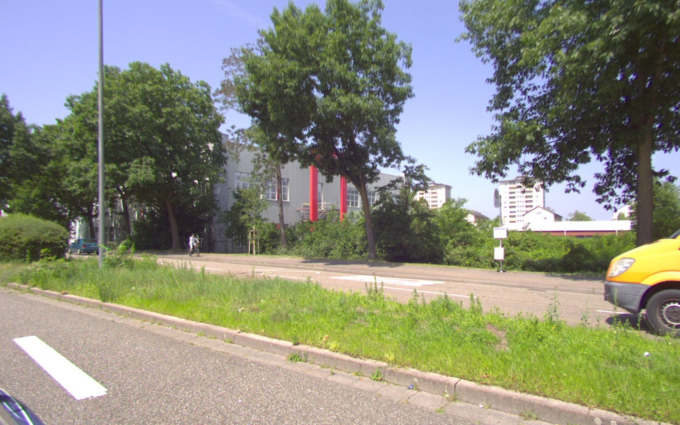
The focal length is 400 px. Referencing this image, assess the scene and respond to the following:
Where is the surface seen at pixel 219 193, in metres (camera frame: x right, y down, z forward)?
(-14.05, -2.11, 46.95)

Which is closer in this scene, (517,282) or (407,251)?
(517,282)

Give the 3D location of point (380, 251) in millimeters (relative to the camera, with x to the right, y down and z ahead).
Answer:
(2514, 2329, 24607)

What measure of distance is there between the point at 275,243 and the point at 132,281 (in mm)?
29253

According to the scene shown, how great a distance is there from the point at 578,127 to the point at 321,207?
47.3 meters

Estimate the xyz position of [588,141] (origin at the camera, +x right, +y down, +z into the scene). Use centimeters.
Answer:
(1018, -282, 1631)

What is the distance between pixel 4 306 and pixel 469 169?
16553mm

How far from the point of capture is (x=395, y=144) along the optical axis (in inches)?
748

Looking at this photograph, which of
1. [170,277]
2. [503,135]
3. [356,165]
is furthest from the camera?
[356,165]

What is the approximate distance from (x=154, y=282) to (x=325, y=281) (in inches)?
232

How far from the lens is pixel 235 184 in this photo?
4889cm

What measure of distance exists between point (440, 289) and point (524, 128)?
645 cm

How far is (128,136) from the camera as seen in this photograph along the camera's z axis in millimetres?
30946

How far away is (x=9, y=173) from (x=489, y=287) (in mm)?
51662

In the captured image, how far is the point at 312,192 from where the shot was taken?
5351 centimetres

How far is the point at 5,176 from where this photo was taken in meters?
43.1

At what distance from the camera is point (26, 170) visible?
40653 mm

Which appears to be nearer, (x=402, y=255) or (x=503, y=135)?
(x=503, y=135)

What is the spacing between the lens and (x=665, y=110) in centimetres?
1252

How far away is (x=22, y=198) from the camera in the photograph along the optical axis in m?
56.3

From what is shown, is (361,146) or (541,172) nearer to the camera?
(541,172)

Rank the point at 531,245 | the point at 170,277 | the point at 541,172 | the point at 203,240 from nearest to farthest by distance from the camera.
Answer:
the point at 170,277 → the point at 541,172 → the point at 531,245 → the point at 203,240

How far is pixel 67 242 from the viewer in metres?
16.7
